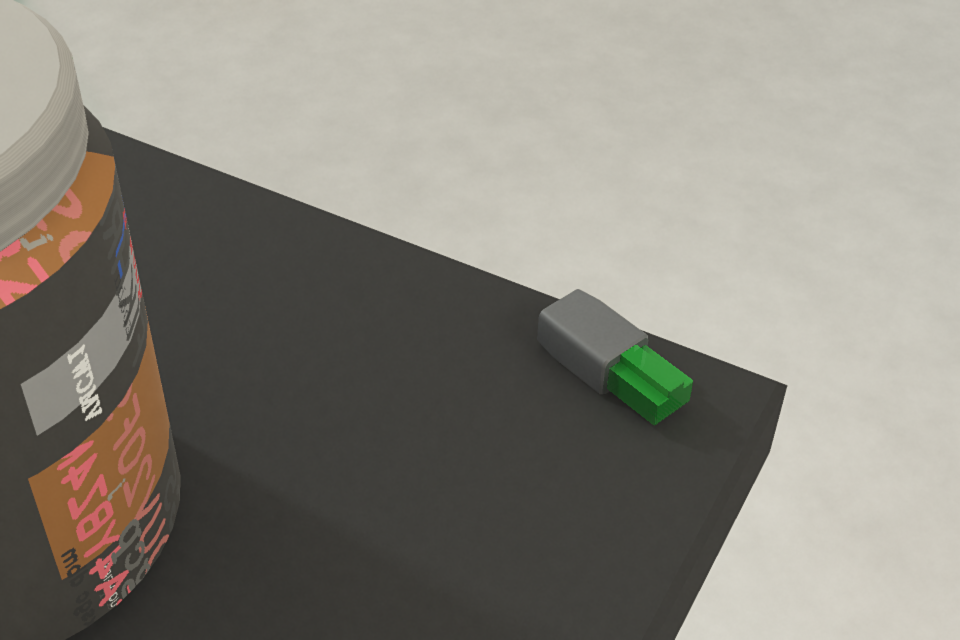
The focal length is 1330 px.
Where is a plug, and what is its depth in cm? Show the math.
Position in the image: (612, 355)
Edges: (549, 306), (678, 408)
Apparent span = sqrt((678 - 549)^2 + (408 - 306)^2) = 164 px
Real span: about 3.8 cm
Depth = focal length * real span / apparent span = 1330 * 3.8 / 164 = 30.8 cm
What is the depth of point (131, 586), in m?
0.26
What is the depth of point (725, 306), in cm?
150.5
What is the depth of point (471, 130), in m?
1.74
